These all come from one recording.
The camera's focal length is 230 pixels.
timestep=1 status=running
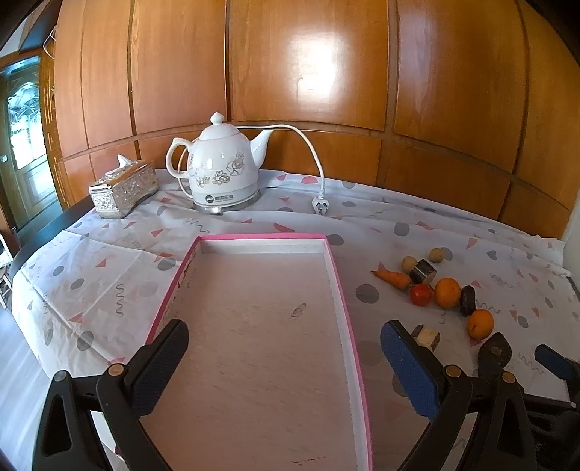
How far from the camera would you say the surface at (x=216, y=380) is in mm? around 167 millimetres
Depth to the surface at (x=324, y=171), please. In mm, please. around 533 millimetres
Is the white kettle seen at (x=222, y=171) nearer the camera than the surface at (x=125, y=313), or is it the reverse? the surface at (x=125, y=313)
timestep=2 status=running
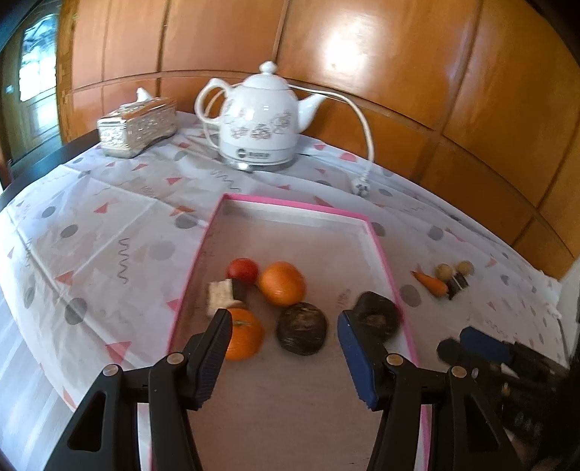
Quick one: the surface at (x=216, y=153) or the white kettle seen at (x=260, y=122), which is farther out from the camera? the surface at (x=216, y=153)
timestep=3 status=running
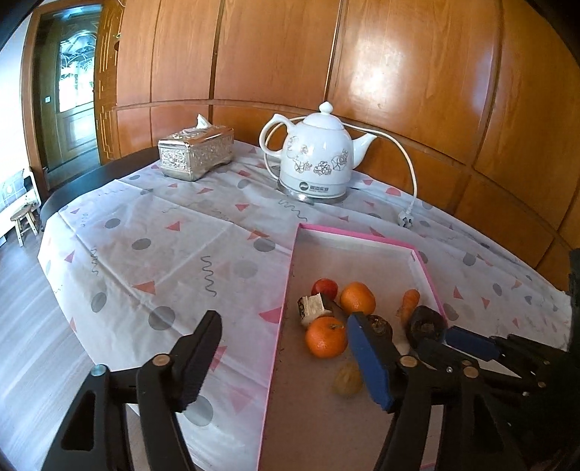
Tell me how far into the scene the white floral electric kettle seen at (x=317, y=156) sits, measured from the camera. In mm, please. around 399 millimetres
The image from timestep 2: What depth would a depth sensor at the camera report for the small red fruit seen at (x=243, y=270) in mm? around 191 millimetres
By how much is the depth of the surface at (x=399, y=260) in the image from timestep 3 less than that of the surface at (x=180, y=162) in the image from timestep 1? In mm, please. 177 millimetres
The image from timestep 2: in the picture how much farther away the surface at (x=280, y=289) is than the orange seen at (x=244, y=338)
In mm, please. around 38 millimetres
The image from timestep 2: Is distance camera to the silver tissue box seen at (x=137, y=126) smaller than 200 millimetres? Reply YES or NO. NO
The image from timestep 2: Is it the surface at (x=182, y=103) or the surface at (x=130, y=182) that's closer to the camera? the surface at (x=130, y=182)
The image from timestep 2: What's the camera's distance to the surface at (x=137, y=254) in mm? around 209 millimetres
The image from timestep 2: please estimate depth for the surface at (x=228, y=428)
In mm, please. around 112 millimetres
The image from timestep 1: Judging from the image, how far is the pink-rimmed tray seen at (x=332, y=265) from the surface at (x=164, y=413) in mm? around 234 millimetres
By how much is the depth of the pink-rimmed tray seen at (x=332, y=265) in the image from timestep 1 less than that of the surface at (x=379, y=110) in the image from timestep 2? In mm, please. 157 millimetres
